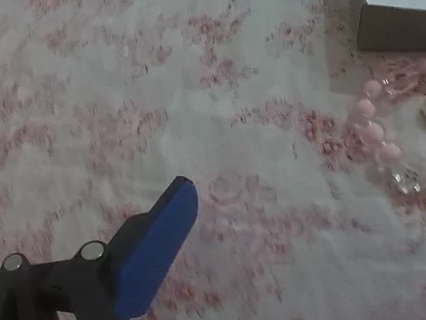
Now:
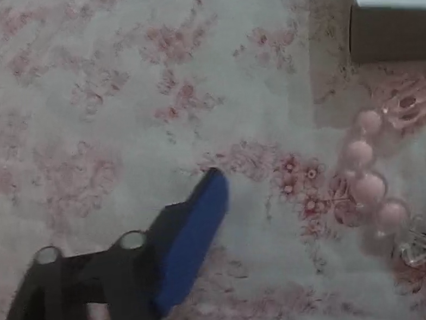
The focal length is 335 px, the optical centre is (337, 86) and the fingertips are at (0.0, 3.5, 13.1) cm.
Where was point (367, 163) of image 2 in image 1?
[371, 116]
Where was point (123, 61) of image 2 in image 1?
[166, 40]
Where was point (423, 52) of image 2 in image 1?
[412, 45]
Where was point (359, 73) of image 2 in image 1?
[363, 58]
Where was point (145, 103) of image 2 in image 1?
[189, 71]
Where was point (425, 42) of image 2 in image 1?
[414, 36]
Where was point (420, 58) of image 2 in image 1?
[409, 50]
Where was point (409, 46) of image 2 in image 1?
[402, 38]
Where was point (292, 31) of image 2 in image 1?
[311, 26]
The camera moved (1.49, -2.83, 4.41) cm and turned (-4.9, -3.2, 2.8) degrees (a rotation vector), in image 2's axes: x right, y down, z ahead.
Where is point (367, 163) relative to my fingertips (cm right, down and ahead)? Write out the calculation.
Same point in image 1: (371, 116)
Lens distortion: small
Corrected for the turn = (371, 116) rotated by (4.9, 3.2, -2.8) degrees = (391, 85)
Disparity in y = 85 - 163 = -78 px
Pixels from centre = 85 - 86 = -1 px
Depth = (focal length * move down - pixels from centre * move ahead) / disparity = (335 * (-2.83) - (-1) * 4.41) / (-78) = (-948.05 - (-4.41)) / (-78) = -943.64 / (-78) = 12.1 cm
Right of the camera = (x - centre x) * depth / focal length = (367 - 337) * 12.1 / 335 = 1.1 cm
Down from the camera = (y - centre y) * depth / focal length = (163 - 86) * 12.1 / 335 = 2.8 cm
From the fingertips = (right, down, depth) - fingertips = (1.1, 2.8, 12.1) - (0.0, 3.5, 13.1) = (1.1, -0.7, -1.0) cm
Is that point where the fingertips would close? yes
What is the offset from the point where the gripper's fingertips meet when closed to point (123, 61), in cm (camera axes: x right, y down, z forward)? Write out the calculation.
Same point in image 1: (166, 40)
Lens distortion: too large to triangulate
Estimated depth: about 15.5 cm
Right of the camera: about -11.7 cm
Down from the camera: about -1.4 cm
From the fingertips = (right, down, depth) - fingertips = (-11.7, -1.4, 15.5) - (0.0, 3.5, 13.1) = (-11.7, -4.9, 2.4) cm
Is that point where the fingertips would close? no
